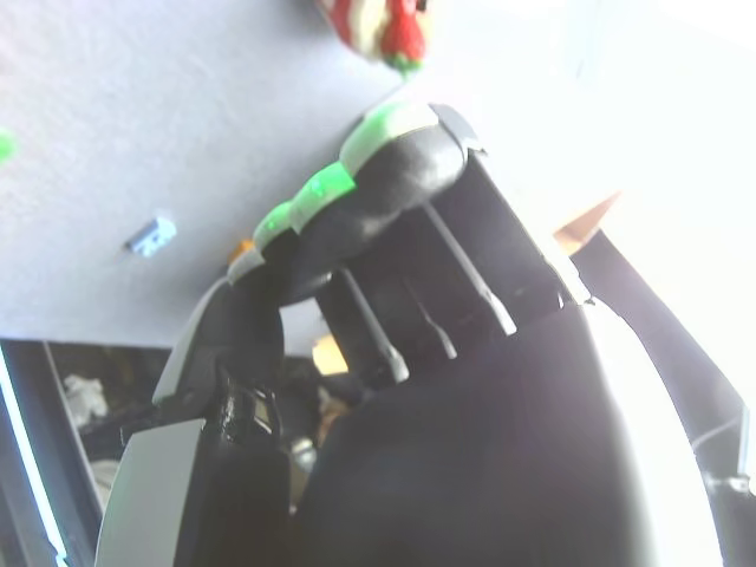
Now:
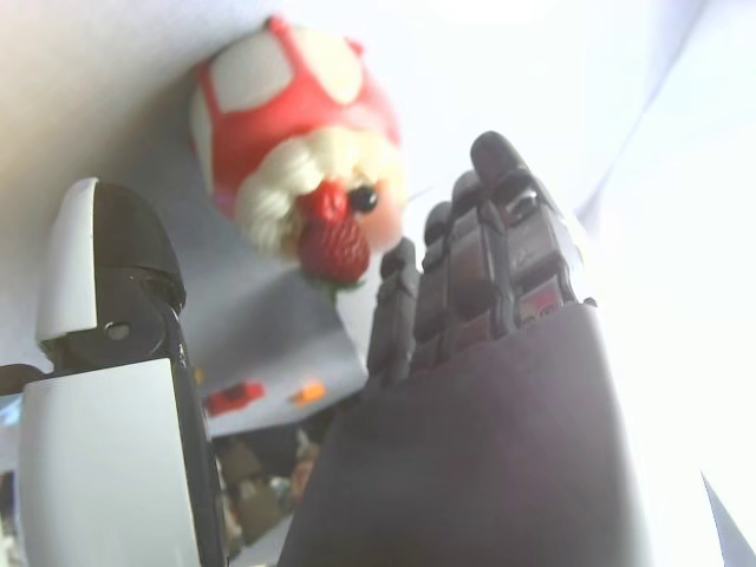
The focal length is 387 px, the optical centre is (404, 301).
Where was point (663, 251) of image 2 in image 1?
[630, 124]
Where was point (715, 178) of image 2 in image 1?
[659, 42]
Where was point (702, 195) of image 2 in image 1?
[652, 60]
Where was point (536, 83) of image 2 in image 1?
out of view
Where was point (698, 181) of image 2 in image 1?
[648, 48]
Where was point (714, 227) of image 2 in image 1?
[664, 87]
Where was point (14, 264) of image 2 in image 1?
[192, 78]
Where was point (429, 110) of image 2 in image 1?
out of view
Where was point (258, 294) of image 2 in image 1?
[320, 154]
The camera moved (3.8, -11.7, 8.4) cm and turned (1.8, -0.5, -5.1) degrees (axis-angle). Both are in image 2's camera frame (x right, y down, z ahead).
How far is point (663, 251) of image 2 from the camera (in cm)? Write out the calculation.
Match in image 1: (630, 124)
Lens distortion: small
With the camera's turn undone = (630, 124) rotated by (-1.8, 0.5, 5.1) degrees = (646, 158)
Disparity in y = 158 - 251 = -93 px
Pixels from centre = 158 - 301 = -143 px
Depth = (focal length × move down - pixels from centre × move ahead) / disparity = (387 × (-11.7) - (-143) × 8.4) / (-93) = (-4527.9 - (-1201.2)) / (-93) = -3326.7 / (-93) = 35.8 cm
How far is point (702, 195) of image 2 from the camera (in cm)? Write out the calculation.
Match in image 1: (652, 60)
Lens distortion: small
With the camera's turn undone = (652, 60) rotated by (-1.8, 0.5, 5.1) degrees = (672, 98)
Disparity in y = 98 - 195 = -97 px
Pixels from centre = 98 - 301 = -203 px
Depth = (focal length × move down - pixels from centre × move ahead) / disparity = (387 × (-11.7) - (-203) × 8.4) / (-97) = (-4527.9 - (-1705.2)) / (-97) = -2822.7 / (-97) = 29.1 cm
